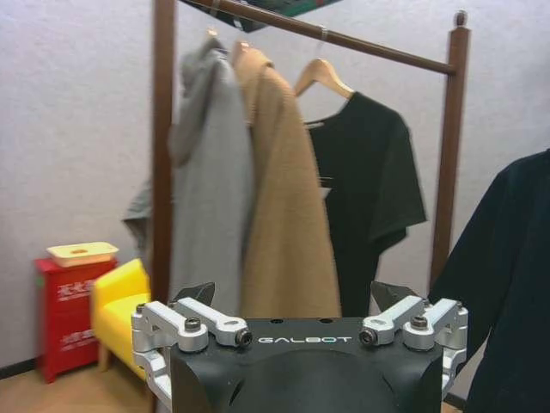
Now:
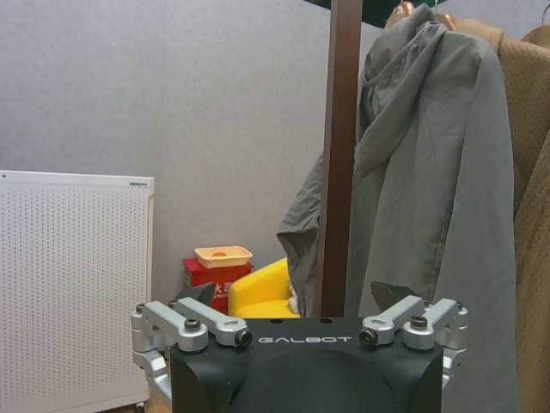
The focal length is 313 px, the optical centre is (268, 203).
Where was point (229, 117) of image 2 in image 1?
[85, 106]
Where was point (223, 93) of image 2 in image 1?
[78, 80]
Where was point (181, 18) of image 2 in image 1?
out of view
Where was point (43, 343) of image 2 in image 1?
out of view
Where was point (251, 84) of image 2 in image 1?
[111, 73]
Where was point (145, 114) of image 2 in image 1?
out of view
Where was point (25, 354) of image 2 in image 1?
out of view
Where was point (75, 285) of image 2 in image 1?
out of view
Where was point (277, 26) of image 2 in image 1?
[138, 16]
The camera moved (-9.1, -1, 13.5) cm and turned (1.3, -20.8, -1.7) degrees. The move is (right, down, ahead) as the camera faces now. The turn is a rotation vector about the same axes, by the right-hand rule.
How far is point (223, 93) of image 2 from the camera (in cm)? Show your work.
In image 1: (78, 80)
Lens distortion: small
With the camera's turn undone = (78, 80) rotated by (-1.3, 20.8, 1.7) degrees = (214, 100)
Disparity in x = 214 - 223 = -9 px, too small to triangulate
Depth by eye ≈ 185.3 cm
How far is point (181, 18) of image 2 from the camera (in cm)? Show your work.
In image 1: out of view, so can't triangulate
Depth by eye ≈ 166.5 cm
